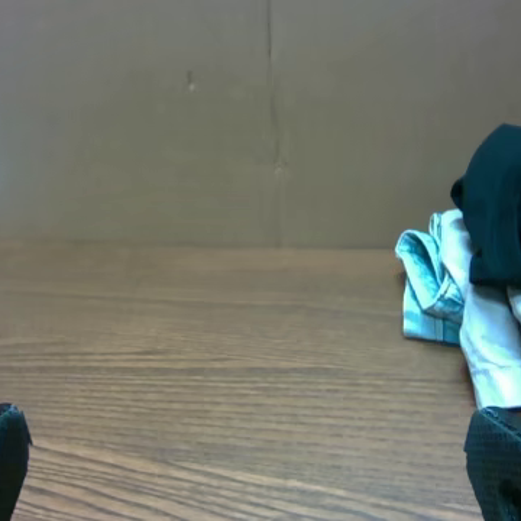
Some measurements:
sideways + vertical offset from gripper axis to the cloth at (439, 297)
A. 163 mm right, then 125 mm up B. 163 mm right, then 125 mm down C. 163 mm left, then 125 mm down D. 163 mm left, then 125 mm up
B
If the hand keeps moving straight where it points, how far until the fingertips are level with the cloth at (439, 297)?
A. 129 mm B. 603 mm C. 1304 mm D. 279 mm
D
